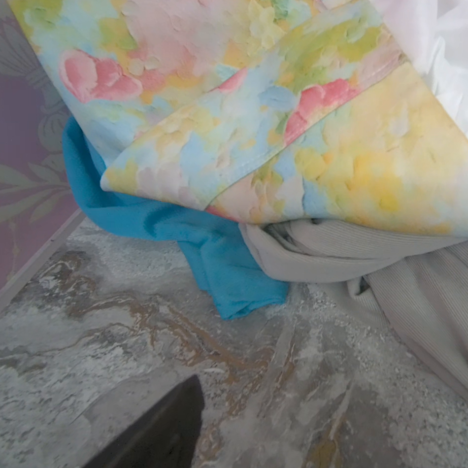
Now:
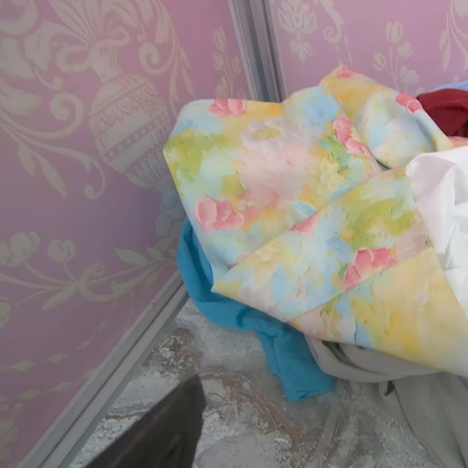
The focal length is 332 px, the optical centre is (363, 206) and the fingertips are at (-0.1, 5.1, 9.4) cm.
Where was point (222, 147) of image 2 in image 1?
out of view
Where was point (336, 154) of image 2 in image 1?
out of view
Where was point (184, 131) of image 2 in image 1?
out of view
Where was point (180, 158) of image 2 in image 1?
out of view
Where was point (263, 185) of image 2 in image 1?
[167, 38]
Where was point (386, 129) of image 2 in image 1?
out of view
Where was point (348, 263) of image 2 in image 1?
[289, 111]
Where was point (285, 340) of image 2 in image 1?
[217, 245]
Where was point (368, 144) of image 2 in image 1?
out of view
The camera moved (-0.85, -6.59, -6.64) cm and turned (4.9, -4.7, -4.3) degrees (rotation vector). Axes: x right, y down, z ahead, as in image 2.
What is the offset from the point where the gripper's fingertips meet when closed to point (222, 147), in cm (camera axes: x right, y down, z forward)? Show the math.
In image 1: out of view, so can't triangulate
Estimated depth ≈ 27.5 cm
Right of the camera ≈ -11.7 cm
Down from the camera ≈ -4.6 cm
Offset = (right, down, depth) - fingertips = (-11.7, -4.6, 27.5) - (-0.1, 5.1, 9.4) = (-11.6, -9.7, 18.1) cm
Between the fingers? no
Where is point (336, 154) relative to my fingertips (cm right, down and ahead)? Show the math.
In image 1: out of view, so can't triangulate
Estimated depth ≈ 28.4 cm
Right of the camera ≈ -2.4 cm
Down from the camera ≈ -4.1 cm
Offset = (right, down, depth) - fingertips = (-2.4, -4.1, 28.4) - (-0.1, 5.1, 9.4) = (-2.3, -9.2, 19.0) cm
Between the fingers? no
